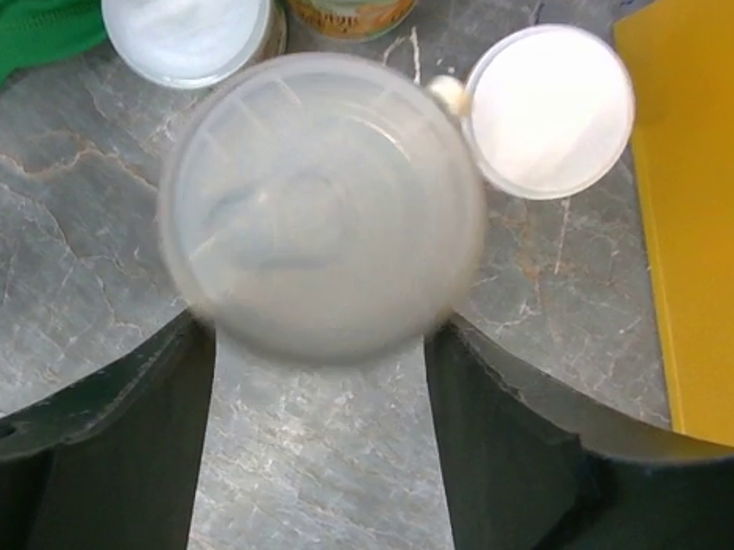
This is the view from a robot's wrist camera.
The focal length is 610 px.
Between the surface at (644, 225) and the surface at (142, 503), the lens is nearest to the surface at (142, 503).
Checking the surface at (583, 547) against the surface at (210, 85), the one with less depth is the surface at (583, 547).
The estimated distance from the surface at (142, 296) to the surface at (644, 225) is 26.2 cm.
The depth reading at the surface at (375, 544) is 34.5 cm.
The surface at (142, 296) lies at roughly 31.9 cm from the camera.
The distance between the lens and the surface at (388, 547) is 34.5 cm.
